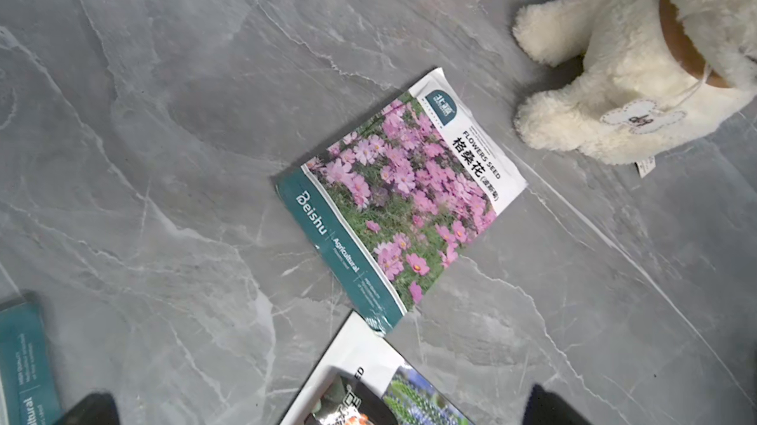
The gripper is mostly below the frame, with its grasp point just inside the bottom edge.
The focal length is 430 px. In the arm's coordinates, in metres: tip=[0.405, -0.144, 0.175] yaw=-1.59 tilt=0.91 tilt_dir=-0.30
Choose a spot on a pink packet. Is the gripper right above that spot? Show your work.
Pink packet: at (399, 191)
Spot straight below the gripper: (232, 382)
Error right in the picture ≈ 0.106 m
Error up in the picture ≈ 0.113 m
Picture right, in the arm's axes = (cos(yaw), sin(yaw)) = (cos(-1.59), sin(-1.59)) = (-0.019, -1.000)
Picture up, in the arm's axes = (-sin(yaw), cos(yaw)) = (1.000, -0.019)
Move = error right * picture right + error up * picture up = 0.106 * (-0.019, -1.000) + 0.113 * (1.000, -0.019) = (0.111, -0.108) m
Target = tip + move = (0.405, -0.144) + (0.111, -0.108) = (0.516, -0.252) m
Length of the move = sqrt(0.111^2 + (-0.108)^2) = 0.155 m
Lined up (within 0.02 m)? 0.155 >= 0.02, so no
